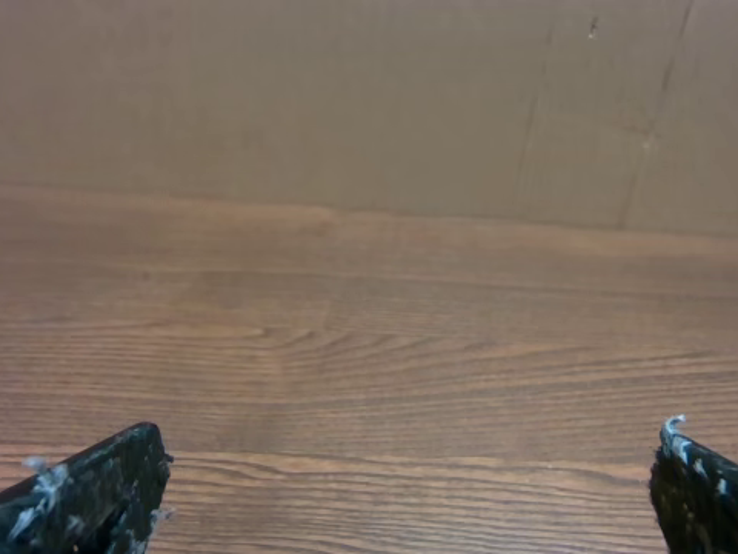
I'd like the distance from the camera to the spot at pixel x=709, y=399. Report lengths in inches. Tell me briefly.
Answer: I'd say 13.8 in.
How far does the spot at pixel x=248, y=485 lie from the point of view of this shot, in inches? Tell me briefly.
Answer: Looks like 11.1 in.
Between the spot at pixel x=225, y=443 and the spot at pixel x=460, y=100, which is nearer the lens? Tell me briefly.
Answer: Going with the spot at pixel x=225, y=443.
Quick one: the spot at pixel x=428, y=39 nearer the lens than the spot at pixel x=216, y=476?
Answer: no
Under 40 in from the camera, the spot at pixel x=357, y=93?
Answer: yes
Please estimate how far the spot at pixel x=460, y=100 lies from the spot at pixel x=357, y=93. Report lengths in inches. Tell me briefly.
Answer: I'd say 4.5 in.
